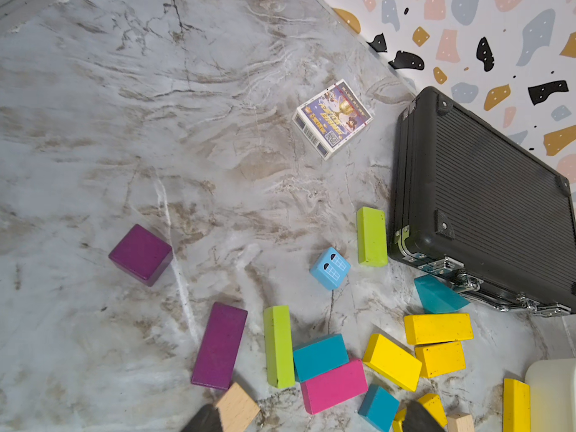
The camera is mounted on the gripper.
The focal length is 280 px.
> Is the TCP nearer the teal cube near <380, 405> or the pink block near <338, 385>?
pink block
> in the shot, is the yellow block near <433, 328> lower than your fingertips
no
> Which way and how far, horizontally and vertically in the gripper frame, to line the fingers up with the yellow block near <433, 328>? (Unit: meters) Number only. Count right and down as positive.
(0.135, 0.121)
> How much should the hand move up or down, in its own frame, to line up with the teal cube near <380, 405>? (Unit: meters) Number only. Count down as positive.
0.149
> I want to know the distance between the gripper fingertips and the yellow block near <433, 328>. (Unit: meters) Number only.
0.260
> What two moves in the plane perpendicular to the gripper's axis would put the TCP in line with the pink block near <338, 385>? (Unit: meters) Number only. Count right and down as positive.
(0.023, 0.123)
